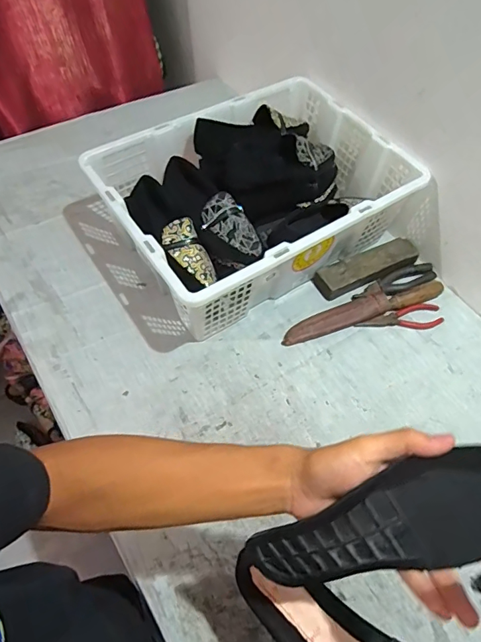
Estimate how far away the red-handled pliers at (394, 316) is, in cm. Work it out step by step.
Opposite edges: (358, 323), (442, 323)
True size parallel to the image plane ≈ 14.5 cm
Size in the image = 442 - 358 = 84 px
Focal length ≈ 450 px
Distance from the camera = focal length × true size / size in the image = 450 × 14.5 / 84 = 77.7 cm
